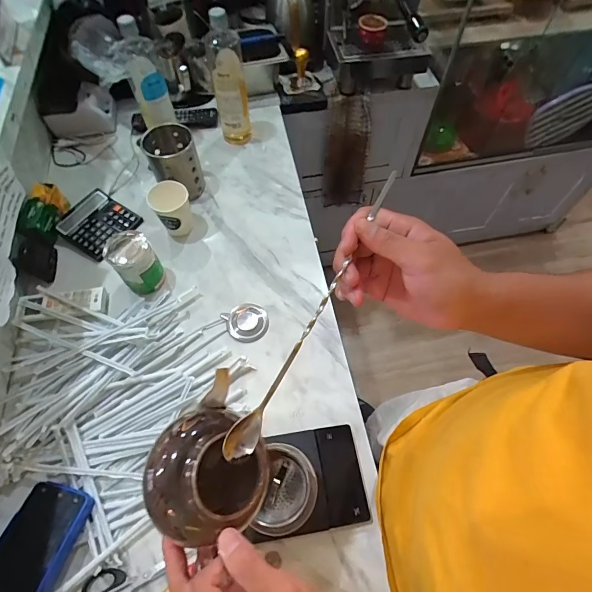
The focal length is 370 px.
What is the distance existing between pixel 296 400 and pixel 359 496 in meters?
0.164

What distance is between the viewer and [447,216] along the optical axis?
1.540 metres

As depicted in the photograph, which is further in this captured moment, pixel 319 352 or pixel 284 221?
pixel 284 221

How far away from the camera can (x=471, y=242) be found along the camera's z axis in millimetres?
1758

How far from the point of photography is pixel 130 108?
3.204 feet

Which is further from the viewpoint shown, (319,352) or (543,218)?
(543,218)

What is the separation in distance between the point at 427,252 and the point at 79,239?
2.368 feet

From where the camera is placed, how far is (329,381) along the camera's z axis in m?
0.622

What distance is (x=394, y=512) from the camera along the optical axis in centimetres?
40.8

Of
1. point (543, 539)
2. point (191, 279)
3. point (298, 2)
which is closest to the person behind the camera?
point (543, 539)

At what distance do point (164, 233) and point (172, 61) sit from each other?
18.27 inches

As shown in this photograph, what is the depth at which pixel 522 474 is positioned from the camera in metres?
0.243

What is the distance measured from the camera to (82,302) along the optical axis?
0.681 meters

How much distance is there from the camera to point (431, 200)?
1444mm

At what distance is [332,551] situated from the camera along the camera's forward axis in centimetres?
50.4

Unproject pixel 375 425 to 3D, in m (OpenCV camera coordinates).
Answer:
(0.194, 0.318, 0.907)

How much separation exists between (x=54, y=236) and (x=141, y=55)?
1.320 feet

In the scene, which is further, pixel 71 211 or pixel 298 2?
pixel 298 2

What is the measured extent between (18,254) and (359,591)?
784 millimetres

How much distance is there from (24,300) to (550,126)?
156.6cm

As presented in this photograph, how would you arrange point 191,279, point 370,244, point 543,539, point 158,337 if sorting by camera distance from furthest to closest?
1. point 191,279
2. point 158,337
3. point 370,244
4. point 543,539

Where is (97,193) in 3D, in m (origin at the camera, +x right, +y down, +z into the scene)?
(-0.434, -0.223, 0.809)

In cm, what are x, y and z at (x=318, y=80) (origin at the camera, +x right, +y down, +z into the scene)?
(6.5, -61.2, 104.8)
